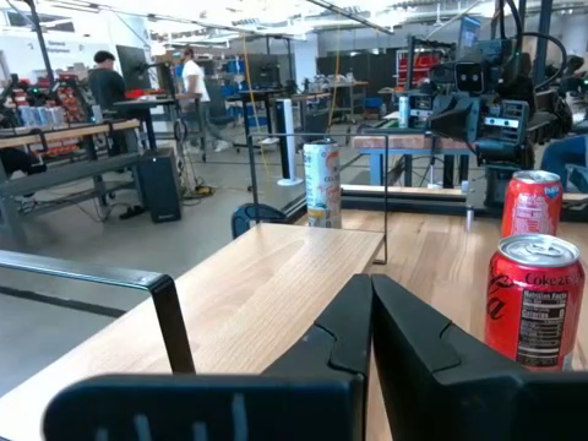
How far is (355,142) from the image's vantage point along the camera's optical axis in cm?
186.0

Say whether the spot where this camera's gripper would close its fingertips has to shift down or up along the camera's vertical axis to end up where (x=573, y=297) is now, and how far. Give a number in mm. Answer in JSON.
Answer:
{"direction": "down", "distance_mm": 33}

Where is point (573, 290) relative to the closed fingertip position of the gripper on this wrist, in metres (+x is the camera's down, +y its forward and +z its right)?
(0.028, 0.142, 0.169)

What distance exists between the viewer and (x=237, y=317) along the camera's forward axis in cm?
37.6

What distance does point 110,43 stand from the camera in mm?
4596

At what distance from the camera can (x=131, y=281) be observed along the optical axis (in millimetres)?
243

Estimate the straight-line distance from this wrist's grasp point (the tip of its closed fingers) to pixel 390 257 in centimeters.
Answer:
48.2

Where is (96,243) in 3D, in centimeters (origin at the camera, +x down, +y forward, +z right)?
(17.9, 327.7, -154.0)

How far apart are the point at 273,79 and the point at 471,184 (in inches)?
169.63

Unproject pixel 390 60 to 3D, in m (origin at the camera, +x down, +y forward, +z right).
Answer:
(-1.818, 4.424, 1.098)

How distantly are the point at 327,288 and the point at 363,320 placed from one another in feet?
1.12

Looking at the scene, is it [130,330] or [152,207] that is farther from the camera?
[152,207]

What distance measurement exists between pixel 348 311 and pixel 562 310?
0.25m

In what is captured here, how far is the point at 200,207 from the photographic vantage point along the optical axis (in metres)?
3.99

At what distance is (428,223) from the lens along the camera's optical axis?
27.15 inches

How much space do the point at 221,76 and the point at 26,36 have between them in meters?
1.94

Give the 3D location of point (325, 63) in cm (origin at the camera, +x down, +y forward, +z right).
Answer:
(-183.3, 461.4, 37.3)

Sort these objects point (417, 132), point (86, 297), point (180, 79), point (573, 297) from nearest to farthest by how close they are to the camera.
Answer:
1. point (573, 297)
2. point (417, 132)
3. point (86, 297)
4. point (180, 79)

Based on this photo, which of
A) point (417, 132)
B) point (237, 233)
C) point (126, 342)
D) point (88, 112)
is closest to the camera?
point (126, 342)

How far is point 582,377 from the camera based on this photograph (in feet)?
0.11

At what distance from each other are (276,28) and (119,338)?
4771 millimetres

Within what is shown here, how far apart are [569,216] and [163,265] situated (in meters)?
2.51

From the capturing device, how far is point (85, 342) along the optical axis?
1.216ft

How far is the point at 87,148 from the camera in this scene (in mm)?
3780

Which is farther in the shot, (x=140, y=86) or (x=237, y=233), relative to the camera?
(x=140, y=86)

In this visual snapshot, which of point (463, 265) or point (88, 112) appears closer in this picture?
point (463, 265)

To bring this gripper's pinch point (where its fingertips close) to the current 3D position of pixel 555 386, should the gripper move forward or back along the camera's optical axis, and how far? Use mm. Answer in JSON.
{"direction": "back", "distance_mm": 75}
